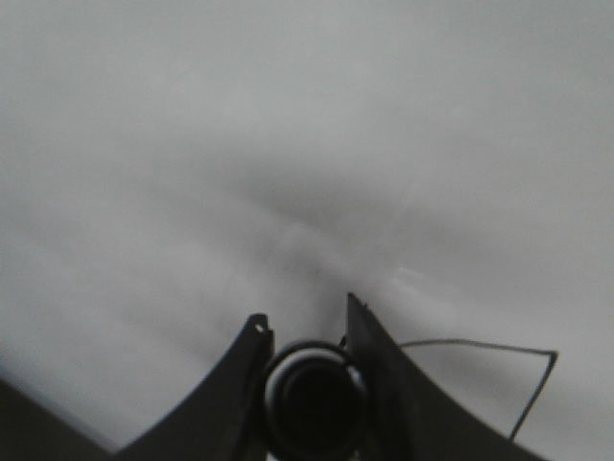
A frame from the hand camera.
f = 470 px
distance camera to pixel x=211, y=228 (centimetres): 21.0
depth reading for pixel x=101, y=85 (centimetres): 20.5
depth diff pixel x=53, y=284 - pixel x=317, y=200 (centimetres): 7.2
